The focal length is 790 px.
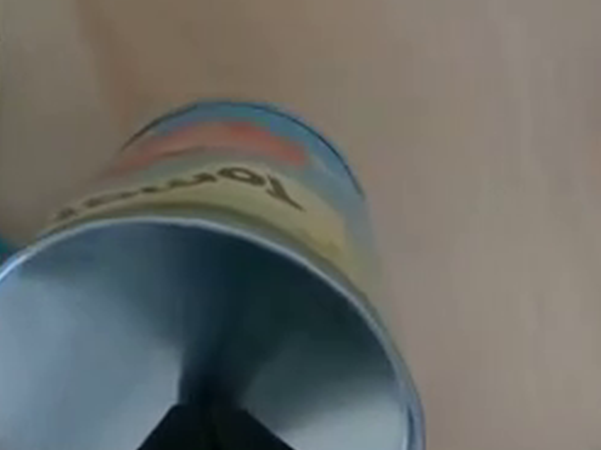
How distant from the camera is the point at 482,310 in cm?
20.2

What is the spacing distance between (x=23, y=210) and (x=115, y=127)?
0.107ft

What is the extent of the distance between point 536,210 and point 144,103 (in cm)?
9.2

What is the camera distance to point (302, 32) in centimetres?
18.2

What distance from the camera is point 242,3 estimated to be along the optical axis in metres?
0.18

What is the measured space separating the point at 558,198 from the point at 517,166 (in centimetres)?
1.2

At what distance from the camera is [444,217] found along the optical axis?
0.640 ft

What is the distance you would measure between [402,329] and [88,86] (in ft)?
0.32

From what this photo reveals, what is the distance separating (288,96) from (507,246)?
2.42 inches

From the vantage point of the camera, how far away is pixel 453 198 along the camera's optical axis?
0.636 ft

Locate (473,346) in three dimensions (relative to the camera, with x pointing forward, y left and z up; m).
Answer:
(0.205, -0.041, -0.030)

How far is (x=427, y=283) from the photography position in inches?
7.85

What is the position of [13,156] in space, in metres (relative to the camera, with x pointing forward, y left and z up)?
(0.189, 0.071, 0.017)

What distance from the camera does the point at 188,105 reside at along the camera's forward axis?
18.5cm

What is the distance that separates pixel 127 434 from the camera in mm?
115

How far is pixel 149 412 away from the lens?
11.5cm

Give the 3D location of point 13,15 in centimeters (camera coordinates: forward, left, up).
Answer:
(17.9, 6.6, 4.9)
